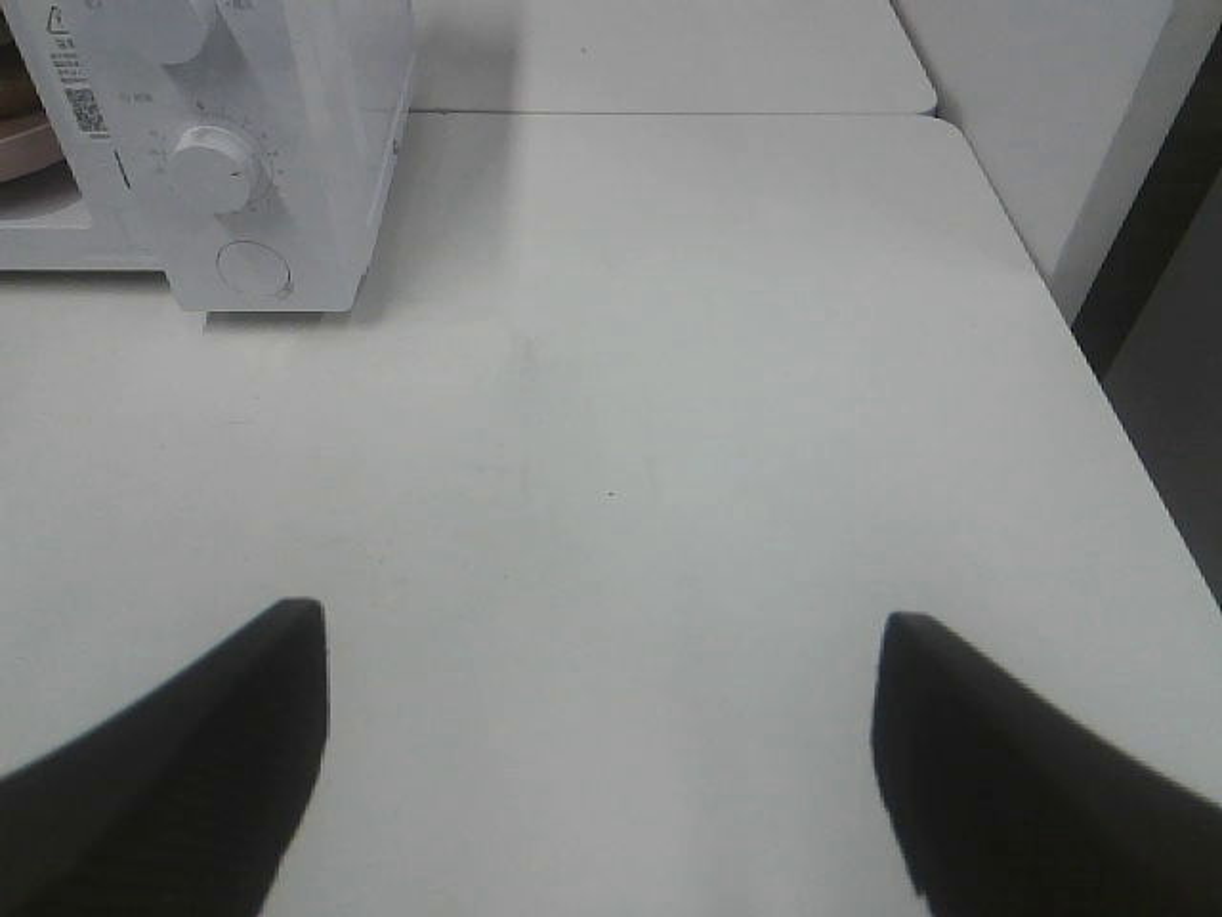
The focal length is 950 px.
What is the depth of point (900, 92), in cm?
71.3
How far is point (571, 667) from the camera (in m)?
0.38
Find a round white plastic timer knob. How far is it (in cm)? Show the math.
Location: (214, 161)
Edges: (197, 209), (236, 132)
Span in pixels = √((236 - 197)² + (209 - 132)²) = 86 px
Real span ≈ 4.1 cm
Depth = focal length × real span / span in pixels = 950 × 4.1 / 86 = 45.3 cm
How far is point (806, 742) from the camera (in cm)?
36.3
